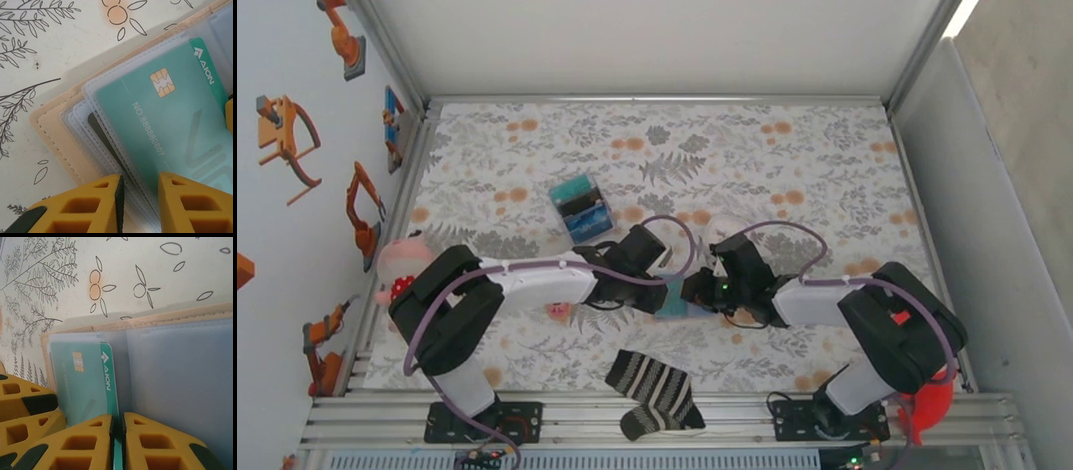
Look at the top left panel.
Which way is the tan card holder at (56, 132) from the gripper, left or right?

left

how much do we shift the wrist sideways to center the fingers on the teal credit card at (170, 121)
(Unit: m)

right by 0.013 m

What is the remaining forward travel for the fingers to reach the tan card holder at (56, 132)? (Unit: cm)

1.2 cm

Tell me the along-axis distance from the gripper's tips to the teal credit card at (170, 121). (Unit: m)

0.013 m

